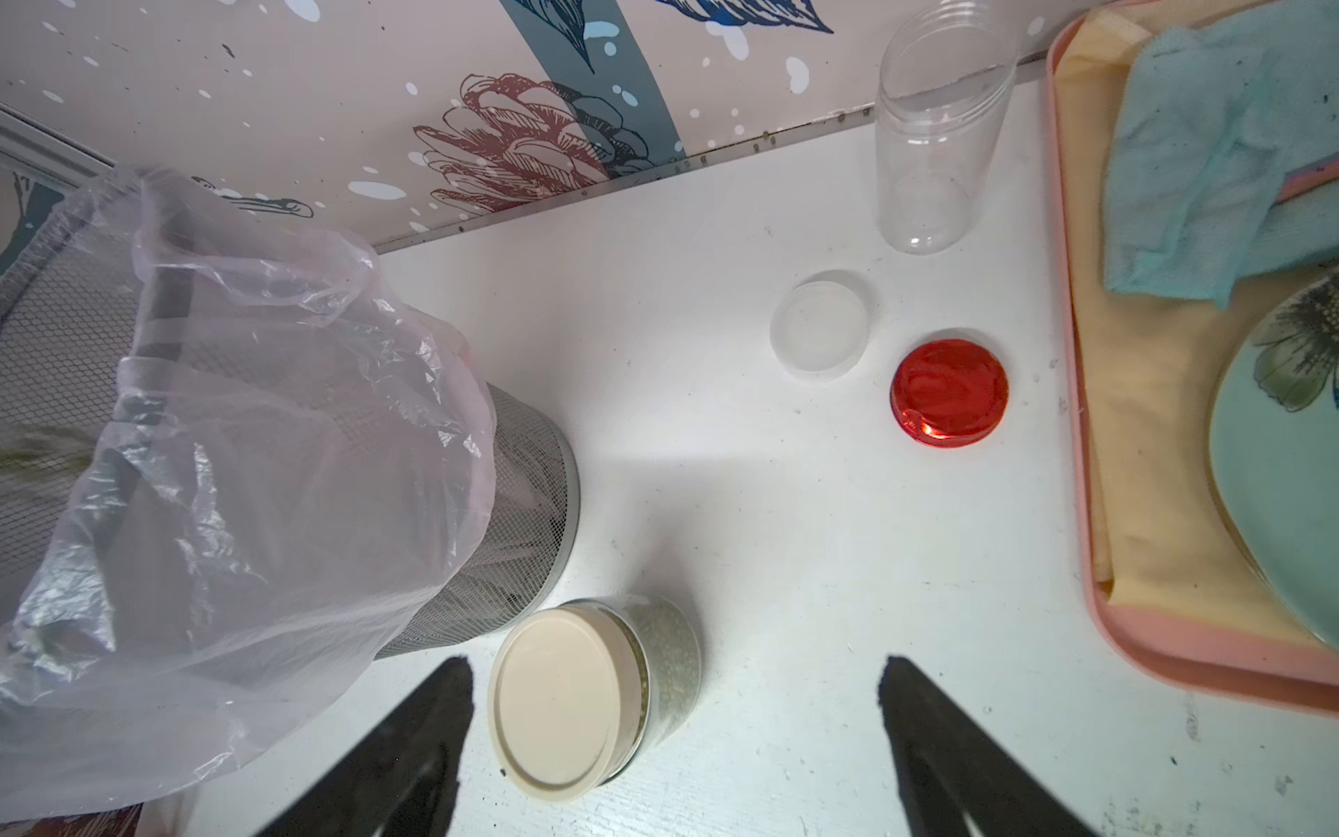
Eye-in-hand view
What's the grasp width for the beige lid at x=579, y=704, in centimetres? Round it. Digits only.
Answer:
8
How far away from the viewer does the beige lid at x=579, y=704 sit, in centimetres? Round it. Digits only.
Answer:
23
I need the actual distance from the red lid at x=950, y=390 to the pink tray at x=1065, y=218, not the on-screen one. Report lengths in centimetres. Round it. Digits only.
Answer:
12
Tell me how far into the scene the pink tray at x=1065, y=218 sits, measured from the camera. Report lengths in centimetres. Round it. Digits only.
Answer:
29
